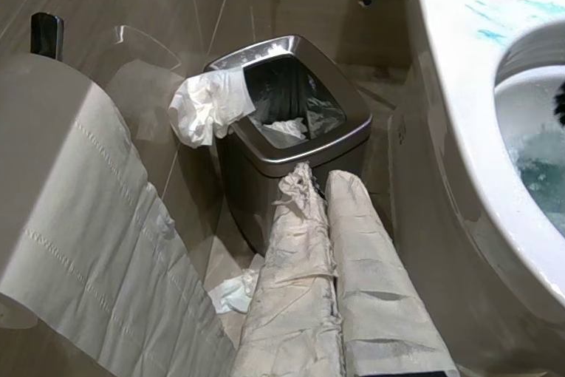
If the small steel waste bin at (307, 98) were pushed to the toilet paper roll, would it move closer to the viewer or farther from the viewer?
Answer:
closer
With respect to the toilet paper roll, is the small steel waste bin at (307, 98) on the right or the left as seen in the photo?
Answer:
right
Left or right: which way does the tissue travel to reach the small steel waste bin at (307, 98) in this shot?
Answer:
right
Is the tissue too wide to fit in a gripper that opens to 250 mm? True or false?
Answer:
false
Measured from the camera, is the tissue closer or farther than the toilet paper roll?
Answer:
farther
